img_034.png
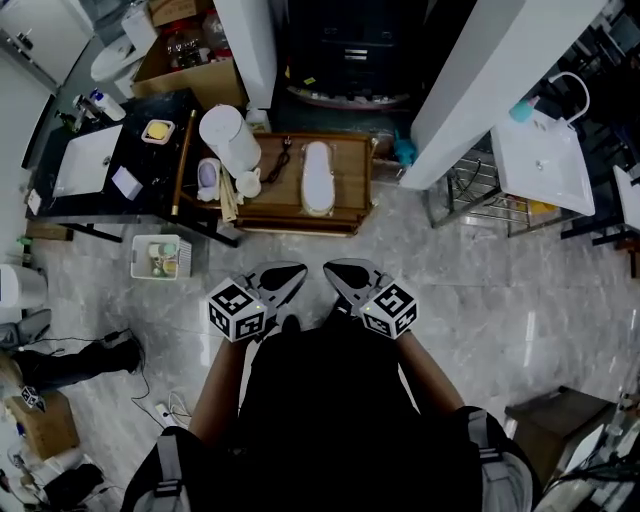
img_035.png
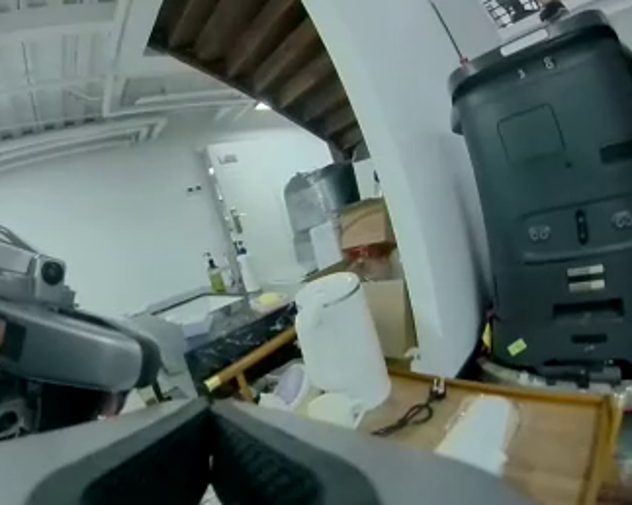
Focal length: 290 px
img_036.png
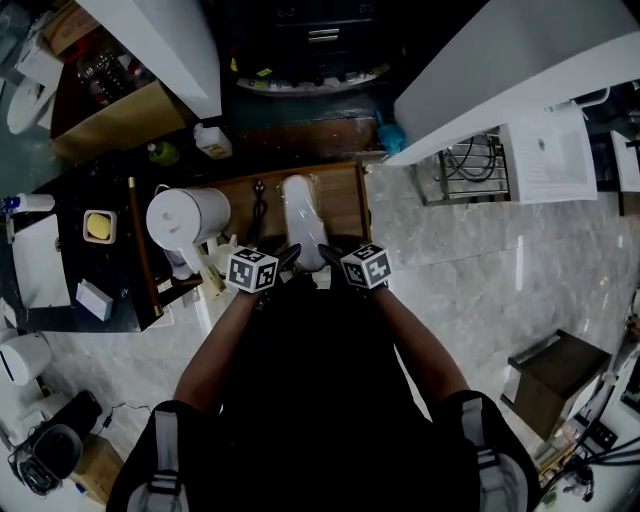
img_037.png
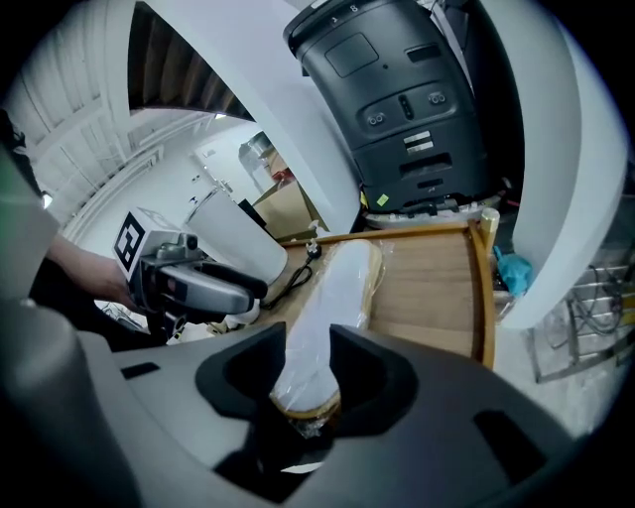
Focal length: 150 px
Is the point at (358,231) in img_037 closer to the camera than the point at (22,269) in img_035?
No.
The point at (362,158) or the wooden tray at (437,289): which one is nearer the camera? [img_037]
The wooden tray at (437,289).
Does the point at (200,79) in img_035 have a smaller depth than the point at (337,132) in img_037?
No.
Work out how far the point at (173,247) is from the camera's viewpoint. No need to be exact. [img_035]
3.1 metres.
